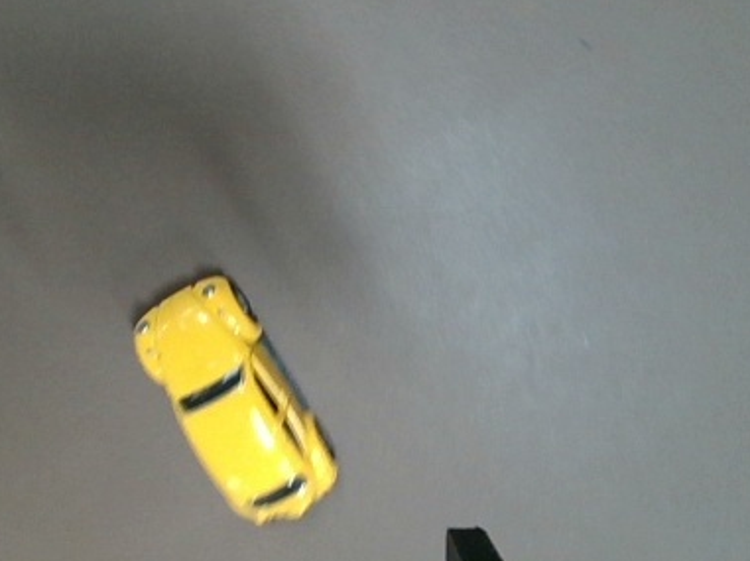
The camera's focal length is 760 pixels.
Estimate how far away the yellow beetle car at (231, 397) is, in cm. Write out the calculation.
Physical span ≈ 10.2 cm
Opposite edges: (171, 293), (300, 514)
Span in pixels = √((300 - 171)² + (514 - 293)²) = 256 px
Distance from the camera = focal length × physical span / span in pixels = 760 × 10.2 / 256 = 30.3 cm
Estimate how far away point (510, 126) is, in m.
0.292
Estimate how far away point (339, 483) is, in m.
0.322
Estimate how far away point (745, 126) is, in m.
0.286
